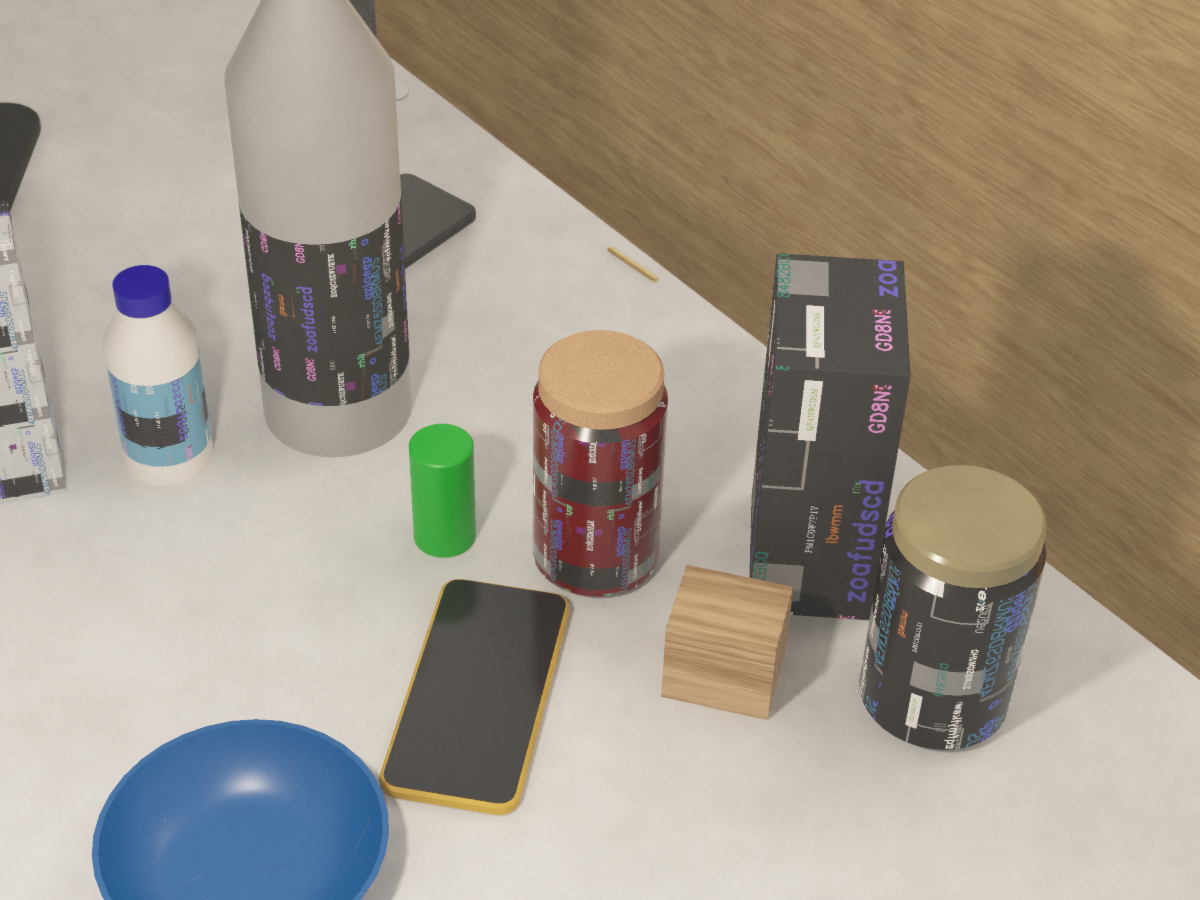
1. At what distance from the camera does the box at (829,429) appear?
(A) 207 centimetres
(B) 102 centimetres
(B)
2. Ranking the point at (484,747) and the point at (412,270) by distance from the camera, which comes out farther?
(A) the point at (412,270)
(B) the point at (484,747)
(A)
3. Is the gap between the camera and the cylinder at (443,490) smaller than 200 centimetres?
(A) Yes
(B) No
(A)
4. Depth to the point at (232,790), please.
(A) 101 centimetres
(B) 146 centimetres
(A)
